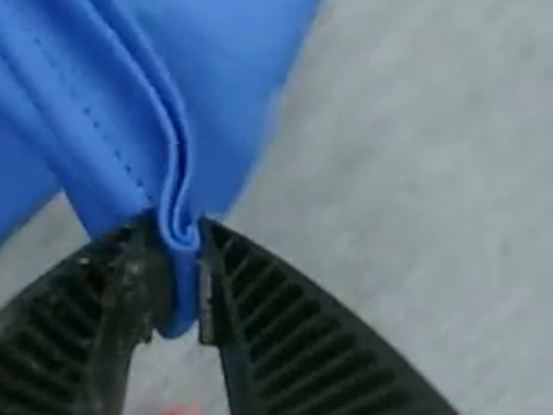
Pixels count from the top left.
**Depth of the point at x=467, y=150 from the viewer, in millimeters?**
~359 millimeters

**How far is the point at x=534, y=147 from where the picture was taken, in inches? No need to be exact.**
~15 inches

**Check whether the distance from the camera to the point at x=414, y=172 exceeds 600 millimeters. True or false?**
false

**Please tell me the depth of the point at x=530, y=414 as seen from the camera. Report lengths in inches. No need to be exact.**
~16 inches

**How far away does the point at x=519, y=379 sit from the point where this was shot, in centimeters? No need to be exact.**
~40 centimeters

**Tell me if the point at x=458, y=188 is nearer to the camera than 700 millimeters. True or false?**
true

